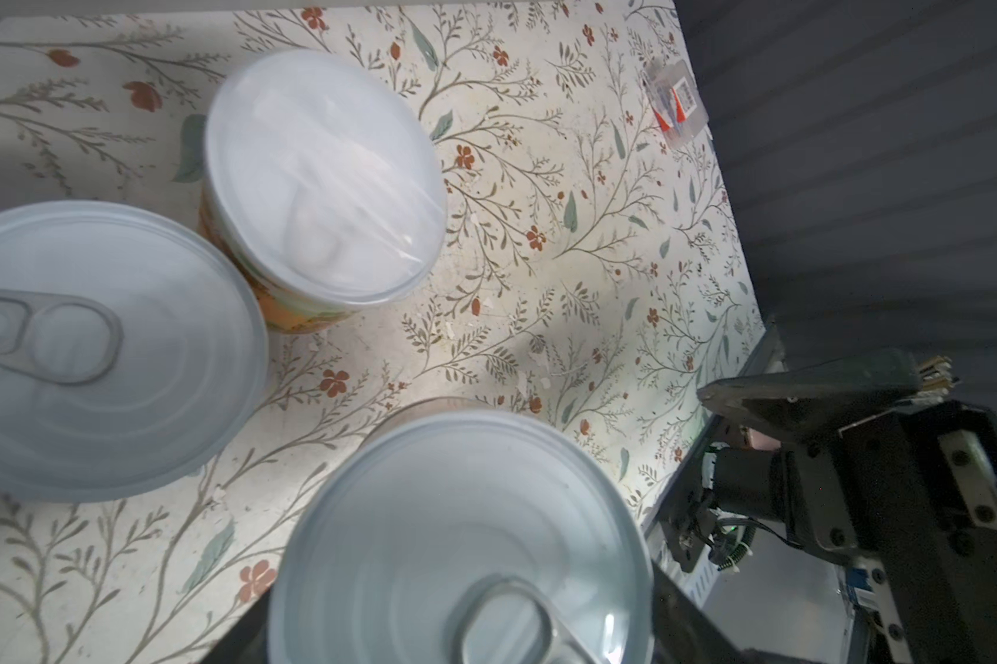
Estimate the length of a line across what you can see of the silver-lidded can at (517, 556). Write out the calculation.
Physical span: about 7.1 cm
Endpoints: (284, 556), (648, 556)
Apparent span = 648 - 284 = 364 px
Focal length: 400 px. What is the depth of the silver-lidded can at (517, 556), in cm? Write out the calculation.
Depth = focal length * physical span / apparent span = 400 * 7.1 / 364 = 7.8 cm
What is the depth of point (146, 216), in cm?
11.2
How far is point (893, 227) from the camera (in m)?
0.465
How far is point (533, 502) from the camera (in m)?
0.080
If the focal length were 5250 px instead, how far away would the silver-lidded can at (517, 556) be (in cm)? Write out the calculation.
Depth = focal length * physical span / apparent span = 5250 * 7.1 / 364 = 102.4 cm
